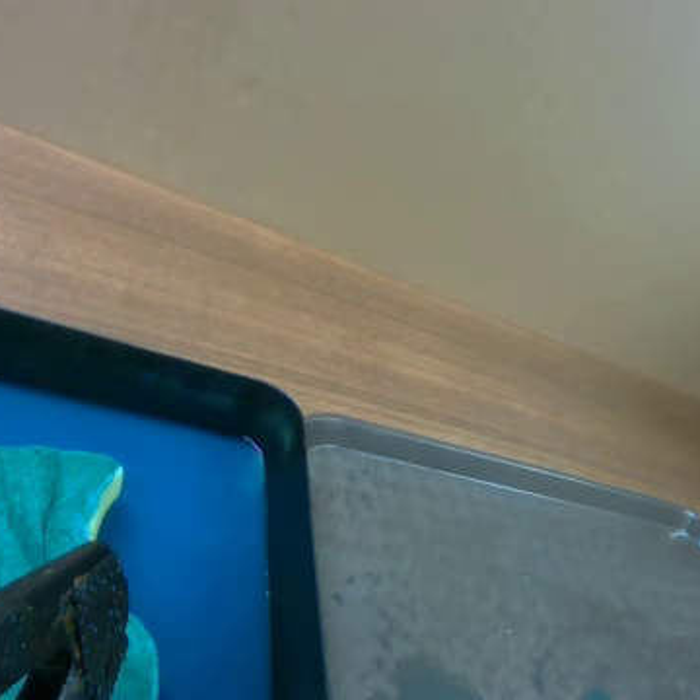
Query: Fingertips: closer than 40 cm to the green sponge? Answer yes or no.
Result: Yes
